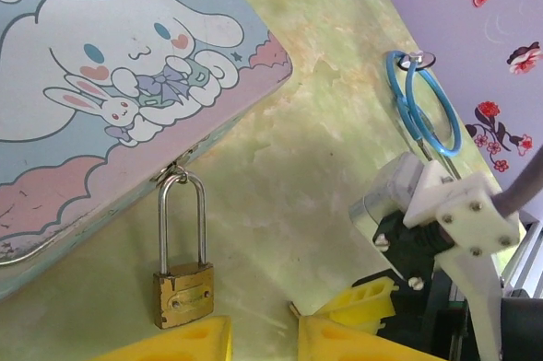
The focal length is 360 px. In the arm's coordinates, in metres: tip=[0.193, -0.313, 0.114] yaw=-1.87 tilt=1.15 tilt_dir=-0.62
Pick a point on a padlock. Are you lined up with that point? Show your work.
Padlock: pixel (184, 295)
Spot straight below the gripper: (138, 352)
Error right in the picture: about 0.011 m
Error up in the picture: about 0.024 m
Picture right, in the arm's axes = (cos(yaw), sin(yaw)) = (cos(-1.87), sin(-1.87)) = (-0.295, -0.956)
Picture up, in the arm's axes = (-sin(yaw), cos(yaw)) = (0.956, -0.295)
Move = error right * picture right + error up * picture up = 0.011 * (-0.295, -0.956) + 0.024 * (0.956, -0.295) = (0.020, -0.018) m
New position = tip + move = (0.193, -0.313) + (0.020, -0.018) = (0.213, -0.331) m
Distance to move = sqrt(0.020^2 + (-0.018)^2) = 0.027 m
Lined up (within 0.02 m)? 0.027 >= 0.02, so no
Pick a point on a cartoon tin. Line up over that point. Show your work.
Cartoon tin: pixel (105, 115)
Spot straight below the gripper: (138, 352)
Error right in the picture: about -0.049 m
Error up in the picture: about 0.061 m
Picture right, in the arm's axes = (cos(yaw), sin(yaw)) = (cos(-1.87), sin(-1.87)) = (-0.295, -0.956)
Picture up, in the arm's axes = (-sin(yaw), cos(yaw)) = (0.956, -0.295)
Move = error right * picture right + error up * picture up = -0.049 * (-0.295, -0.956) + 0.061 * (0.956, -0.295) = (0.073, 0.029) m
New position = tip + move = (0.193, -0.313) + (0.073, 0.029) = (0.266, -0.284) m
Distance to move = sqrt(0.073^2 + 0.029^2) = 0.079 m
Lined up before the move (within 0.02 m)? 0.079 >= 0.02, so no
